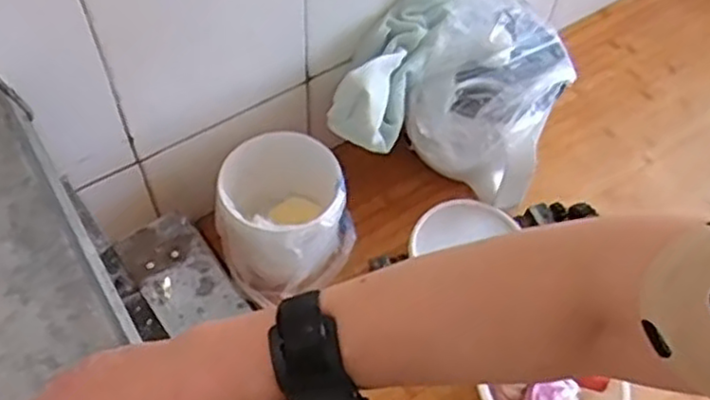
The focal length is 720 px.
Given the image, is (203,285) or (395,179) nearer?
(203,285)

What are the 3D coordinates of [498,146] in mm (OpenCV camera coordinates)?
(146, -54, 743)

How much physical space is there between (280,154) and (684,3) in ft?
2.344

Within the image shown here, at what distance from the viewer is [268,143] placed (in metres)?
0.775

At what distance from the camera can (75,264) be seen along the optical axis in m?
0.515

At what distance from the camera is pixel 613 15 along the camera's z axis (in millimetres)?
1099

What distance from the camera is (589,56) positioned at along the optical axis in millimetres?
1031

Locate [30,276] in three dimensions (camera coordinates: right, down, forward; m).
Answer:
(-0.229, 0.054, 0.505)

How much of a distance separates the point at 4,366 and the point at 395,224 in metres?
0.463

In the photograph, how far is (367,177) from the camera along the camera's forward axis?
0.877 metres

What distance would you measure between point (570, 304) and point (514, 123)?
454mm

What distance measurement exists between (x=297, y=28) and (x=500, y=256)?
0.455 meters

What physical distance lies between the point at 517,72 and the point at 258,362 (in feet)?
1.694

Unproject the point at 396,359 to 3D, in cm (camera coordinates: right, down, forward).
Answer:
(2.1, 8.1, 36.1)

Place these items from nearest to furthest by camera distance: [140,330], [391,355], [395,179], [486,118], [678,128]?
[391,355] < [140,330] < [486,118] < [395,179] < [678,128]

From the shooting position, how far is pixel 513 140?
0.746 meters

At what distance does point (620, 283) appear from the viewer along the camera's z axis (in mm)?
318

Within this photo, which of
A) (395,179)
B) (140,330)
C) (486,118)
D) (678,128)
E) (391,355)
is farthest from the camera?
(678,128)

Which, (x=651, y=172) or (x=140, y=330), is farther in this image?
(x=651, y=172)

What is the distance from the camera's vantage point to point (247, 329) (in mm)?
375

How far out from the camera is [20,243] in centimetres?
51.2

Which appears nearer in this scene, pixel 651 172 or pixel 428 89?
pixel 428 89

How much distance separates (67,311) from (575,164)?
65.0cm
